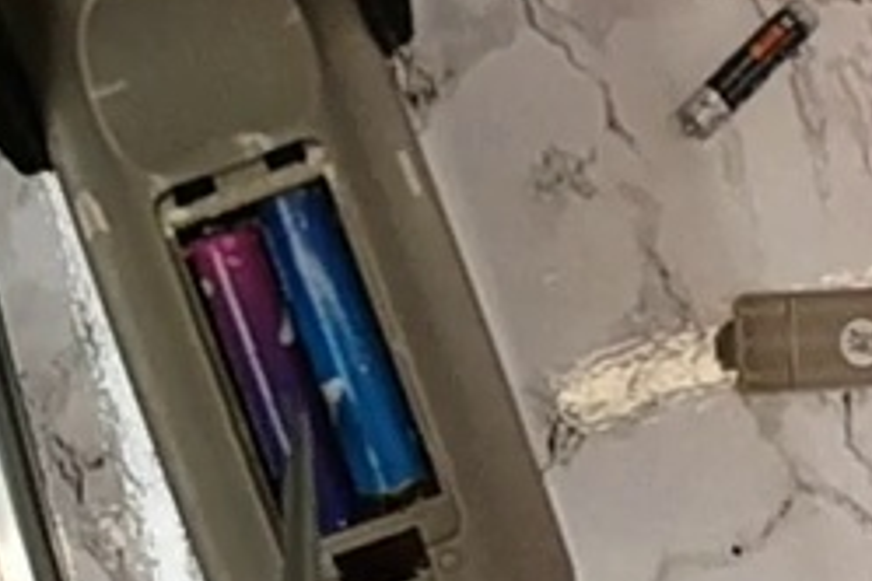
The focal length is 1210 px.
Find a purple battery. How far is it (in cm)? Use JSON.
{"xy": [243, 306], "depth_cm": 15.9}
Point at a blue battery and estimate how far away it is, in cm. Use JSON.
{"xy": [306, 243], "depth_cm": 15.8}
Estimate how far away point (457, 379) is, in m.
0.158
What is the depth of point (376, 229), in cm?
15.8
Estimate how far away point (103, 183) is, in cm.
16.0
